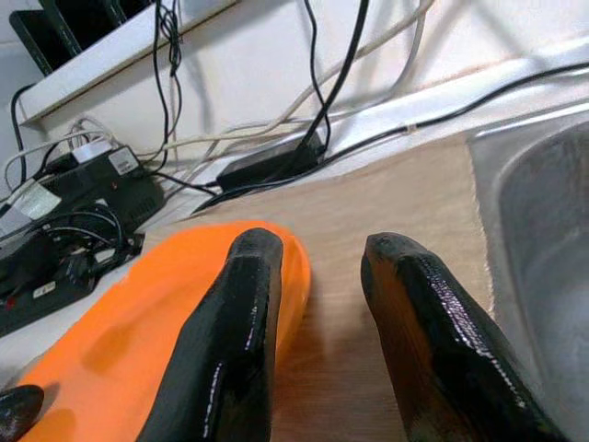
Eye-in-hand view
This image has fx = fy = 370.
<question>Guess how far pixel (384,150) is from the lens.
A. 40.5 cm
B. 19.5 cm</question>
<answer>A</answer>
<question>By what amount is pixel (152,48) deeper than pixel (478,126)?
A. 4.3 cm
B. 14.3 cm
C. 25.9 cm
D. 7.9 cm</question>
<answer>B</answer>
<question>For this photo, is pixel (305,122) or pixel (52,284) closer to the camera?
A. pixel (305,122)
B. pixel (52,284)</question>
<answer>B</answer>
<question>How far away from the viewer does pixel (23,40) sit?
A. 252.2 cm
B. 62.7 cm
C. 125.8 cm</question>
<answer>B</answer>
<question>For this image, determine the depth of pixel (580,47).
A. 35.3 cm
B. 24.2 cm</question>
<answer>A</answer>
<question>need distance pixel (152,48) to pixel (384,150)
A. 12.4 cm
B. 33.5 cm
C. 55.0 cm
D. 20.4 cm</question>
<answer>B</answer>
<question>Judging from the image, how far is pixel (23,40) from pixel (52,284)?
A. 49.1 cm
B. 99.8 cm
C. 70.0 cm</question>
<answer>A</answer>
